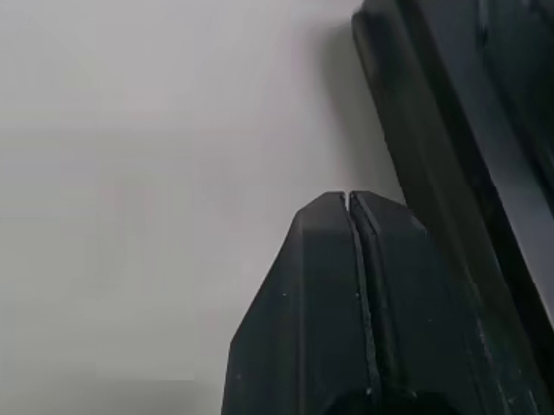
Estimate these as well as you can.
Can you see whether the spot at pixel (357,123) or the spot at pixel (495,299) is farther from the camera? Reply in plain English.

In this photo, of the spot at pixel (357,123) and the spot at pixel (495,299), the more distant one is the spot at pixel (357,123).

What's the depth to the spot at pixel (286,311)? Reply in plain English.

Relative to the camera, the spot at pixel (286,311) sits at a depth of 6.5 centimeters.

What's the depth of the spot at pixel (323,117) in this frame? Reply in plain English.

Looking through the camera, the spot at pixel (323,117) is about 16.3 centimeters away.

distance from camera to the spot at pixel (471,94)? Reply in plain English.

In this image, the depth of the spot at pixel (471,94) is roughly 15.2 centimeters.

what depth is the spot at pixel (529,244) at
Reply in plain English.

The distance from the camera to the spot at pixel (529,244) comes out to 13.0 centimeters.

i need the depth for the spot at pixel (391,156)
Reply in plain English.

The spot at pixel (391,156) appears at a camera distance of 16.3 centimeters.

